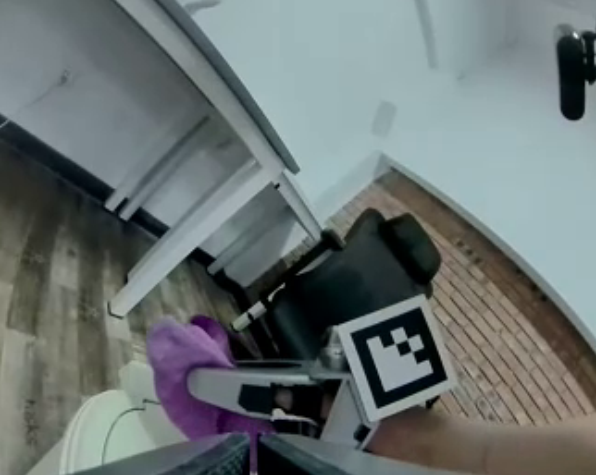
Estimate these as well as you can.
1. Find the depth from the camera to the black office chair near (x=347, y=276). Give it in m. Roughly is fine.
1.2 m or so.
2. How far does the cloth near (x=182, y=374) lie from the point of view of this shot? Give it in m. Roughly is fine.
Maybe 0.2 m.
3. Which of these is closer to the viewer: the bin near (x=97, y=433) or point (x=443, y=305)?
The closer one is the bin near (x=97, y=433).
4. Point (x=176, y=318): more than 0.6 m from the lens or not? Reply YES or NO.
YES
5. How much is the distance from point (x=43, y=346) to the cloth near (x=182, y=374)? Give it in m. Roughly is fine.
It's about 0.6 m.
